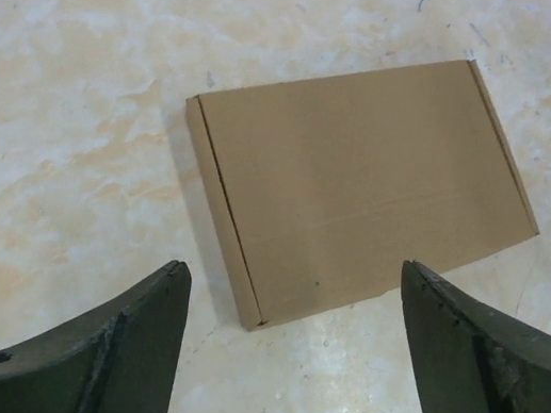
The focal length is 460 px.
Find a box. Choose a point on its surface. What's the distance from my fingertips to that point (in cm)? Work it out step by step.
Where the fingertips would meet: at (294, 274), depth ≈ 14.9 cm
Box: at (360, 176), depth ≈ 27.3 cm
Ahead = object depth - fingertip depth = 27.3 - 14.9 = 12.4 cm
Right of the fingertips ≈ 3.9 cm
Down from the fingertips ≈ -4.2 cm
Total distance = sqrt(ahead^2 + right^2 + down^2) = sqrt(12.4^2 + 3.9^2 + (-4.2)^2) = 13.7 cm
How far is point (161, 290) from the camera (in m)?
0.117
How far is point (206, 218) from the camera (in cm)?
27.2
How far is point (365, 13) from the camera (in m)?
0.341
